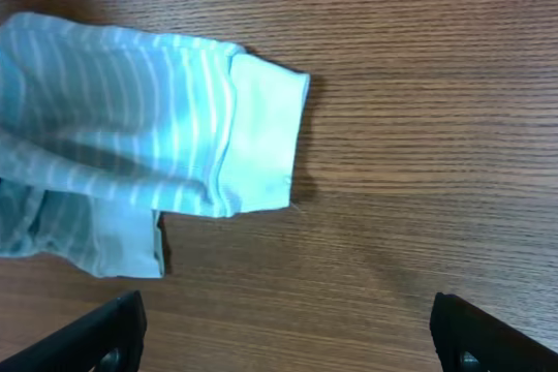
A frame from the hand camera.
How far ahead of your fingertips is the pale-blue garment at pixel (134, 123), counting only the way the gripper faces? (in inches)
3.7 inches.
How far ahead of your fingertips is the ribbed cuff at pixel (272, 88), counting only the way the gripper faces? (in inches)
3.3 inches.
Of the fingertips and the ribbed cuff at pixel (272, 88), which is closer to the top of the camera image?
The ribbed cuff at pixel (272, 88).
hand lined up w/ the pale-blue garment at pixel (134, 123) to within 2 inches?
No.
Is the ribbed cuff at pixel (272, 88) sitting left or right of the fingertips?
Left.
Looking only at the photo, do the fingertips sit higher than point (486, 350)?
Yes.
